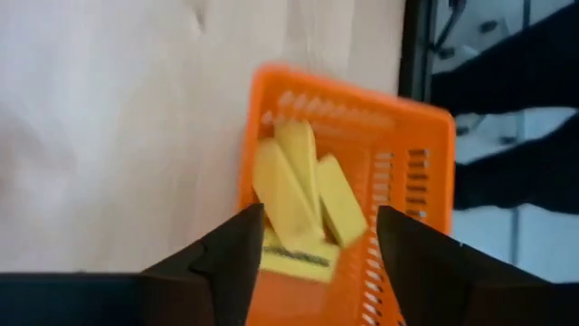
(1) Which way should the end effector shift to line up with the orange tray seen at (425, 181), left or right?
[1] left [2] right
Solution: 2
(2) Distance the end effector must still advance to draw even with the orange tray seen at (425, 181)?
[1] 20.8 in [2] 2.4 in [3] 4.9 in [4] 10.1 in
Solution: 2
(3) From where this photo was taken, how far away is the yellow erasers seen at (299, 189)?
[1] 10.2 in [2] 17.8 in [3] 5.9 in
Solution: 3
